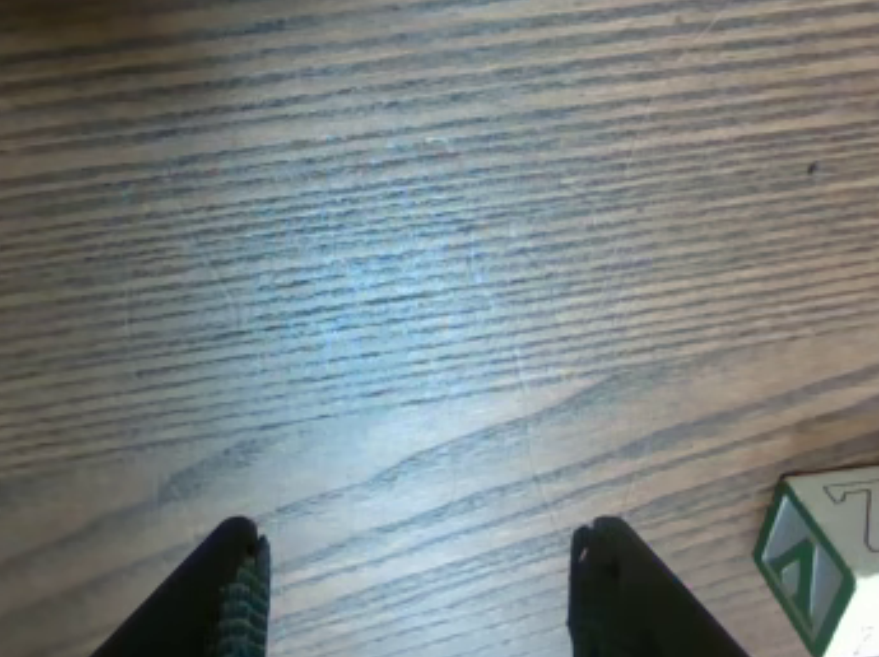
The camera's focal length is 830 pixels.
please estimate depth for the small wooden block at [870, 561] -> 169 millimetres
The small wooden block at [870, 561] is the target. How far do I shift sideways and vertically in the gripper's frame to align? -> 95 millimetres to the right, 56 millimetres down
